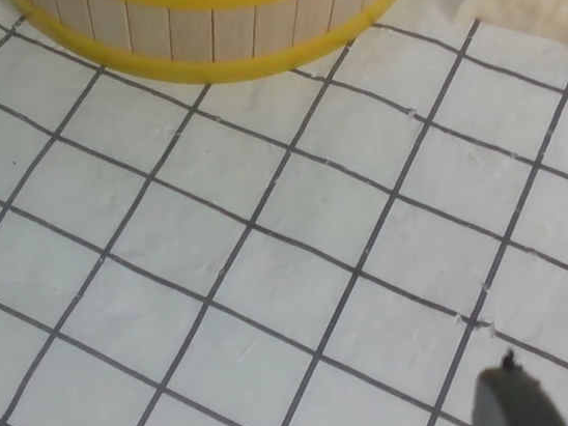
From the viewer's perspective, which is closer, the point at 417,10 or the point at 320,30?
the point at 320,30

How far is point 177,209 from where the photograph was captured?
15.55 inches

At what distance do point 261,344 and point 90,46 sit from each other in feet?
0.512

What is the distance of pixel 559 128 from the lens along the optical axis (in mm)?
422

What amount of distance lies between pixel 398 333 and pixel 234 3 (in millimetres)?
146

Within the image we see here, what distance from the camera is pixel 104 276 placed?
37.9 centimetres

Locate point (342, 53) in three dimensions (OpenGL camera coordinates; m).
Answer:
(0.027, 0.073, -0.437)

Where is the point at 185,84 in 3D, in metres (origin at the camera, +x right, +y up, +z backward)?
(-0.045, 0.058, -0.424)

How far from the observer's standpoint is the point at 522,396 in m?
0.103

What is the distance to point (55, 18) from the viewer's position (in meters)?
0.412

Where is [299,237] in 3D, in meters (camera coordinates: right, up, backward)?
(0.006, -0.010, -0.392)

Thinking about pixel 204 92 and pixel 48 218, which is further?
pixel 204 92

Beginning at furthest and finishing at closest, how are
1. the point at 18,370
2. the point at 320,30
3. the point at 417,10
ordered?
the point at 417,10 → the point at 320,30 → the point at 18,370

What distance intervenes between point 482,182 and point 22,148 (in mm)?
199

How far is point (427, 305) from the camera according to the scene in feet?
1.250

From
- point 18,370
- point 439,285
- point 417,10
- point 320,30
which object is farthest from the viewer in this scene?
point 417,10

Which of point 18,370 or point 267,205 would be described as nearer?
point 18,370

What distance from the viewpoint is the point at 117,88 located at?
42.2 cm

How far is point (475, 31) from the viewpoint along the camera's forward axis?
0.444 m

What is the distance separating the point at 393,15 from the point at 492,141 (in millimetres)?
79

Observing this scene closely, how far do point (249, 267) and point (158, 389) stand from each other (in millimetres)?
62

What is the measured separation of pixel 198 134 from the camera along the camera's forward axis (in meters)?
0.413

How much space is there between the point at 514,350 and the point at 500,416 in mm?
284
